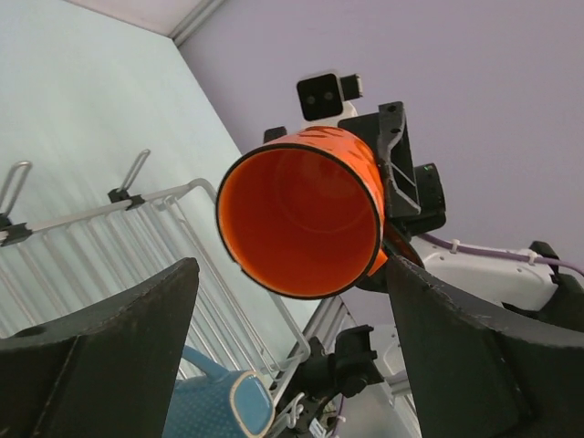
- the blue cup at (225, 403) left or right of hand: Left
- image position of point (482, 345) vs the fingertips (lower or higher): Lower
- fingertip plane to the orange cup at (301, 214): 8.8 cm
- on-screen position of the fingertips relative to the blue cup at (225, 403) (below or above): Above
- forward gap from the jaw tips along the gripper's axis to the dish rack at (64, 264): 12.1 cm
